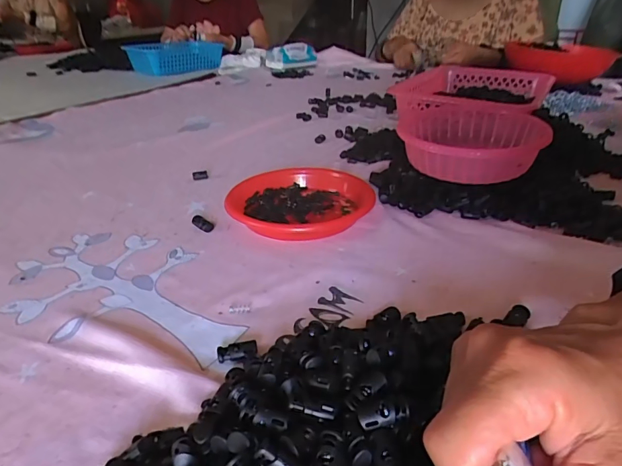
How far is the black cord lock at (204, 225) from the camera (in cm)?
48.2
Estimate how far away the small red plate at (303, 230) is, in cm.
50.7
